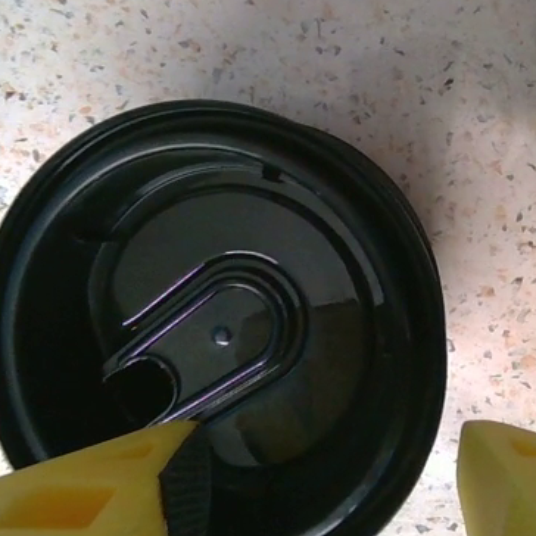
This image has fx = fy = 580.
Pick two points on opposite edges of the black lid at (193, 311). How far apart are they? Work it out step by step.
Physical size ~ 8.9 cm
Edges: (13, 204), (427, 452)
Size in pixels = sqrt((427 - 13)**2 + (452 - 204)**2) = 483 px
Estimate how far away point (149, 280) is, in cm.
12.3
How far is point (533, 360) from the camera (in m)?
0.167
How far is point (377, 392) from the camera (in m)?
0.108
